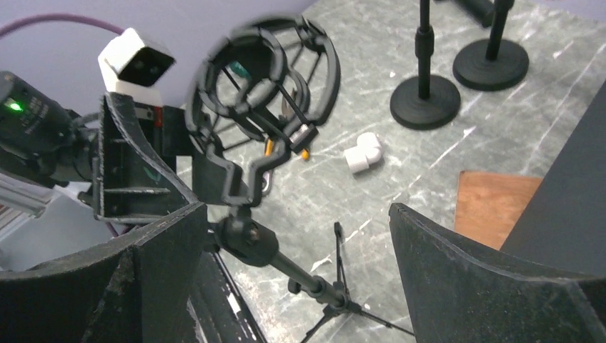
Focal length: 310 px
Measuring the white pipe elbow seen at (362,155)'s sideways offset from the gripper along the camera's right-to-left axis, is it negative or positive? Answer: Negative.
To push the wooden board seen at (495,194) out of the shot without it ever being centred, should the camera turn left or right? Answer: Left.
